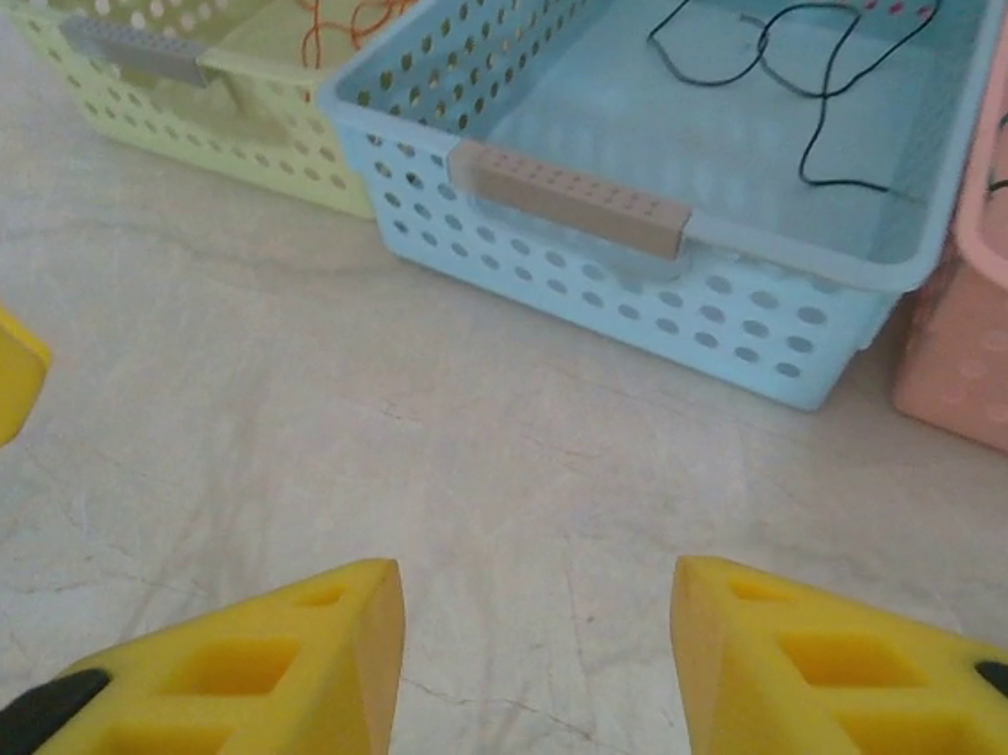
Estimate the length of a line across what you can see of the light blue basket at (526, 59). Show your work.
Physical size ≈ 20.7 cm
Opposite edges: (399, 22), (961, 167)
Size in pixels = sqrt((961 - 399)^2 + (167 - 22)^2) = 580 px
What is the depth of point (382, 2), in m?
0.457
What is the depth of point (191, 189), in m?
0.353
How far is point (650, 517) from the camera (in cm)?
23.1
